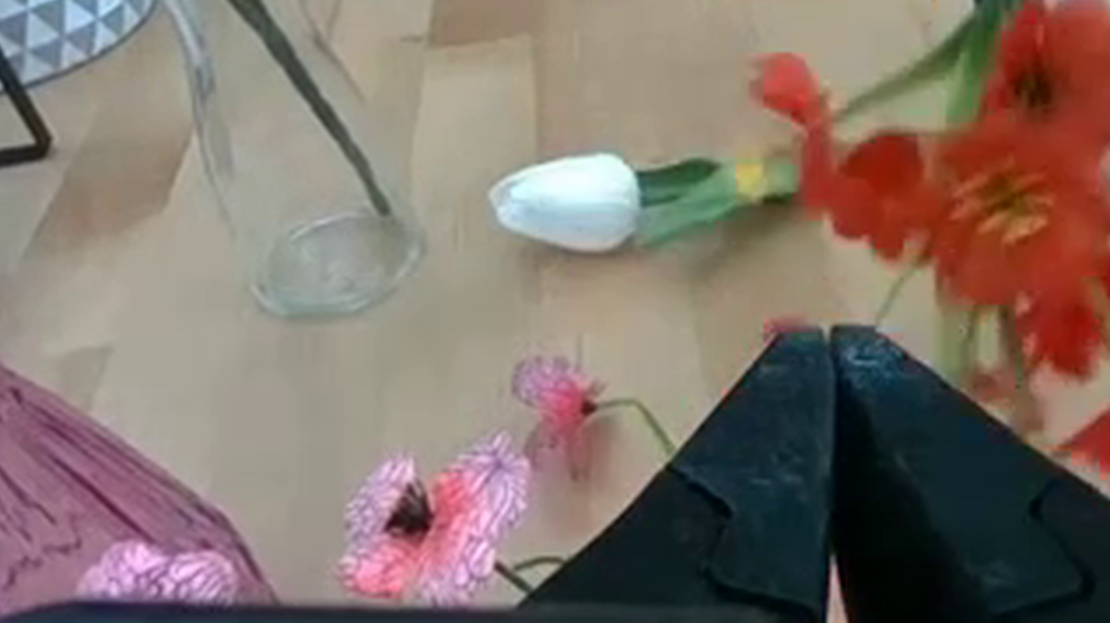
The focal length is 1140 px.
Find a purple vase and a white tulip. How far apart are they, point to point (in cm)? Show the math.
Purple vase: at (29, 516), depth ≈ 21.5 cm
White tulip: at (565, 201), depth ≈ 36.3 cm
Offset in the image plane ≈ 10.5 cm
Depth offset = 36.3 - 21.5 = 14.8 cm
Total distance = √(offset in the image plane² + depth offset²) = √(10.5² + 14.8²) = 18.1 cm
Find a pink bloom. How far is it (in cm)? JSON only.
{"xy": [425, 530], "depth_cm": 19.5}
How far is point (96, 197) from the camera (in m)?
0.439
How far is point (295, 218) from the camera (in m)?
0.368
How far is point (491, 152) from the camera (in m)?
0.440
